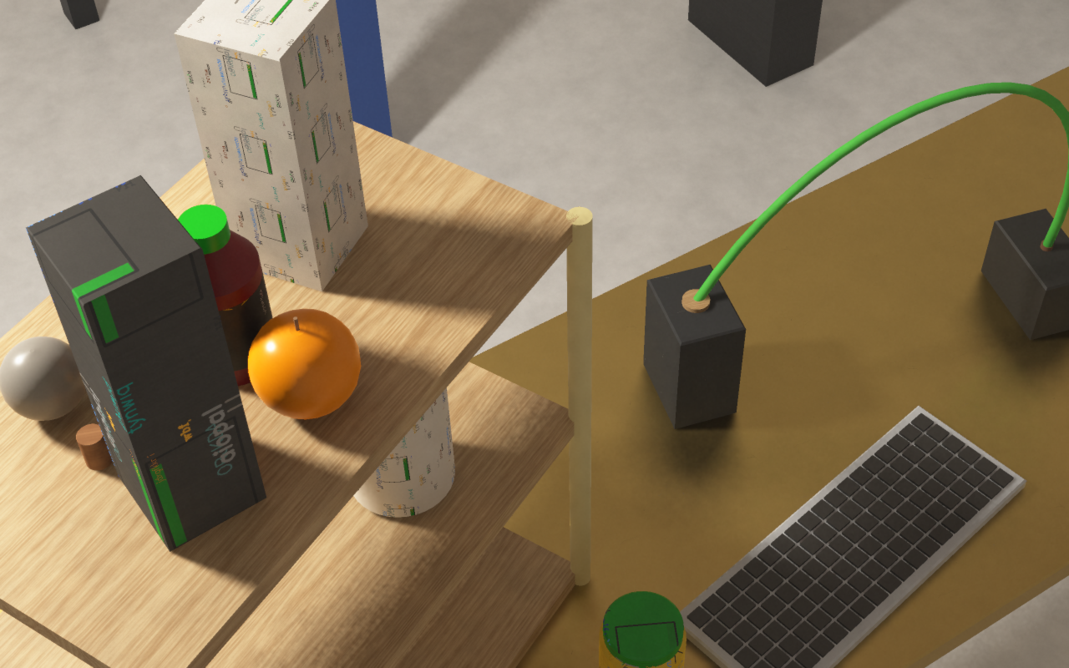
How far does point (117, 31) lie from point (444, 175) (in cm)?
234.5

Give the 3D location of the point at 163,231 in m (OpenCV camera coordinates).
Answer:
(-0.190, -0.052, 0.800)

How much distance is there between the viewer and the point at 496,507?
122.0cm

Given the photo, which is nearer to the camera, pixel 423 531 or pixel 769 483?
pixel 423 531

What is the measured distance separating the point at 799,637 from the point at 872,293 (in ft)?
1.484

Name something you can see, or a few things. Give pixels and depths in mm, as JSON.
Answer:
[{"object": "ball", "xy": [41, 379], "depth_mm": 961}, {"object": "keyboard", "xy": [852, 551], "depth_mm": 1452}]

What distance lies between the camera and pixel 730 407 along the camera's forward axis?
157.4cm

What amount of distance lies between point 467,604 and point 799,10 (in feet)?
6.218

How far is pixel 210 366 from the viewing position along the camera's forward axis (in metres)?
0.850

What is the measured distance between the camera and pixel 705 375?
1.522 m

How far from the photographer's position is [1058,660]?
2244 mm

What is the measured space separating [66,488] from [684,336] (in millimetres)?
681

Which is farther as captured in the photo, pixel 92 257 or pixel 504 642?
pixel 504 642

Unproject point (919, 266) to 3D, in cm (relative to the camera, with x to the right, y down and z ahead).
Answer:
(42.4, -7.4, 171.7)

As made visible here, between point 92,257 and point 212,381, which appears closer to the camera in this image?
point 92,257

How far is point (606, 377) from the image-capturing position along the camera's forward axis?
1.622 m

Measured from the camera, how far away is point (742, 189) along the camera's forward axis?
2915 mm

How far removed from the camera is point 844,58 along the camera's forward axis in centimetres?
316.5
